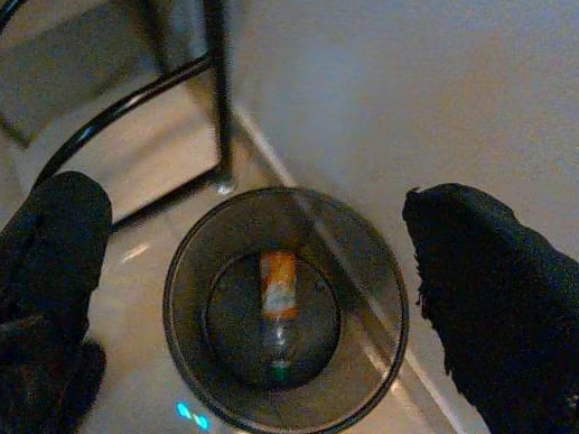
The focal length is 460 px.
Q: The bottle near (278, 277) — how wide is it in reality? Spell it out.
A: five centimetres
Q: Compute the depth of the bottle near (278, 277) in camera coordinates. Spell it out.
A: sixty-seven centimetres
